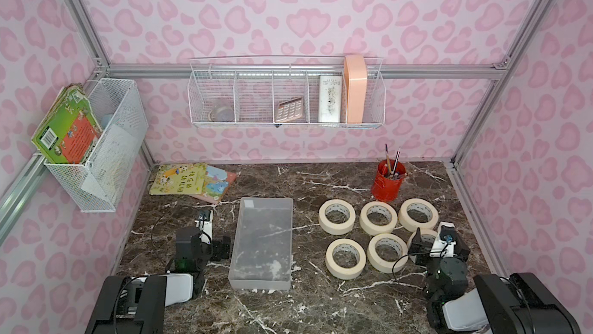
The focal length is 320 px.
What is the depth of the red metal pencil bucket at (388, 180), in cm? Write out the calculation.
True size ≈ 15.3 cm
Edges: (383, 201), (394, 159)
Apparent size = √((394 - 383)² + (201 - 159)²) = 43 px
Depth = focal length · true size / apparent size = 320 · 15.3 / 43 = 113.9 cm
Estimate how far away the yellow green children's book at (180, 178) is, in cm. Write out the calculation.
True size ≈ 19.9 cm
Edges: (153, 178), (206, 178)
Apparent size = 206 - 153 = 53 px
Depth = focal length · true size / apparent size = 320 · 19.9 / 53 = 120.2 cm
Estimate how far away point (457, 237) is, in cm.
86.8
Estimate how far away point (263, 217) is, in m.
1.068
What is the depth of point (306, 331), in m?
0.843
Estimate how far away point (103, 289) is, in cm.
49.6
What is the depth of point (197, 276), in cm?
72.8
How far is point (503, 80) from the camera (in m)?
0.980
